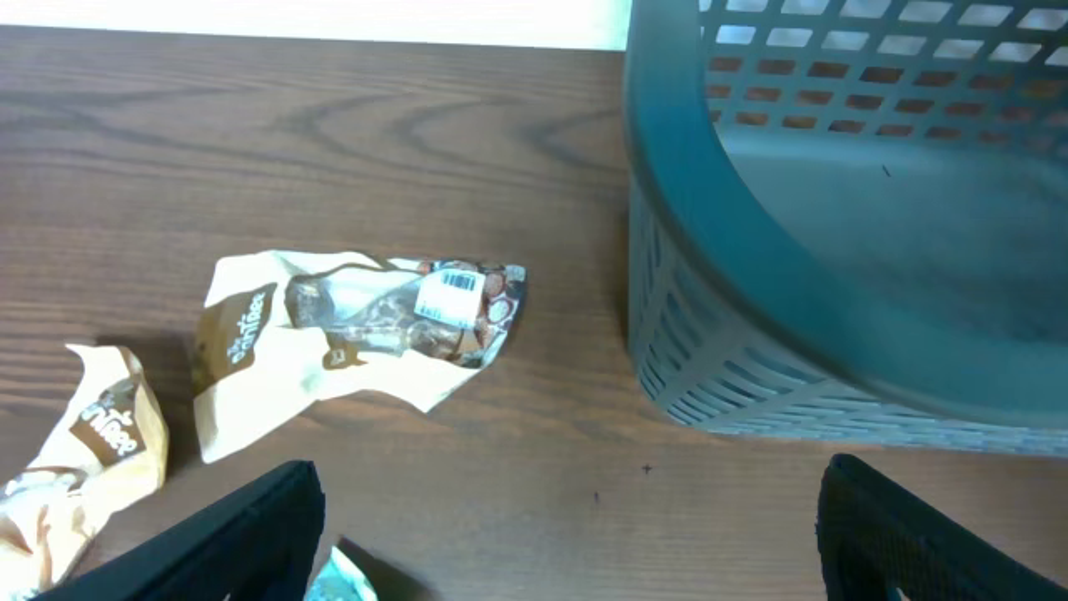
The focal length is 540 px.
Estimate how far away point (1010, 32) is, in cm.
36.1
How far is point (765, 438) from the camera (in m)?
0.365
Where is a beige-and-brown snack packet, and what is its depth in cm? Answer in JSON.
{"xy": [327, 326], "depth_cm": 34.2}
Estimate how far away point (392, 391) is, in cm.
36.3
